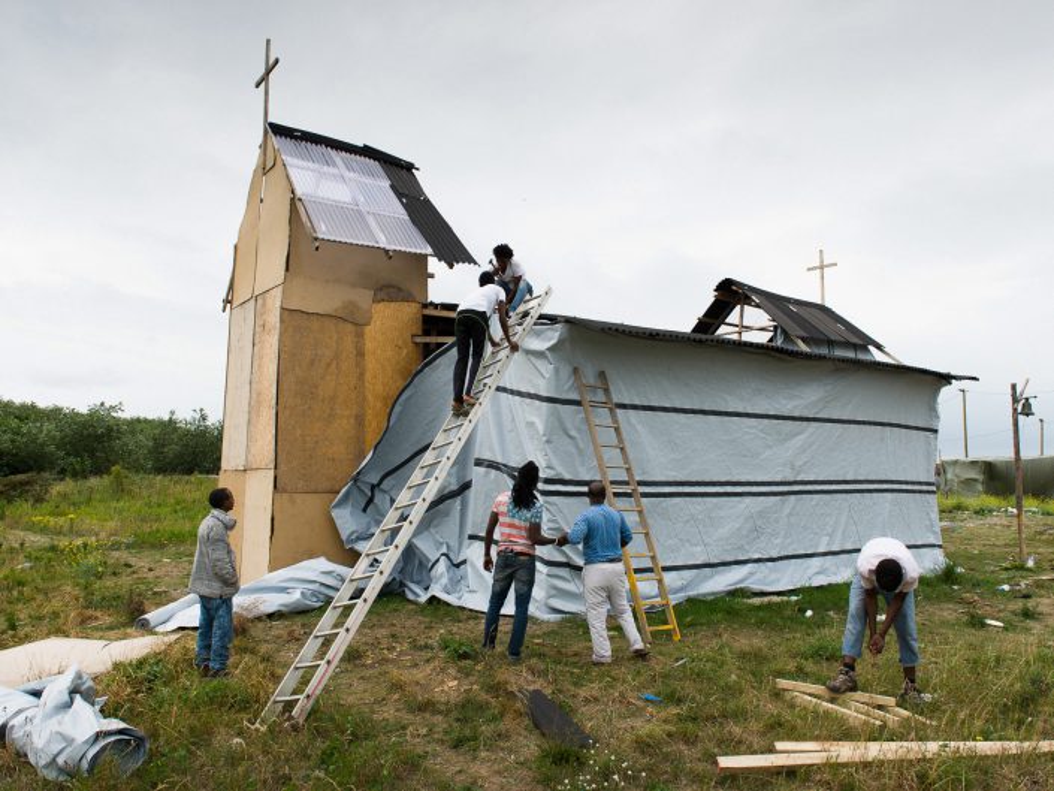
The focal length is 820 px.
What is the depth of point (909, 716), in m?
5.059
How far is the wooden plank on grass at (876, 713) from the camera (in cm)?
511.7
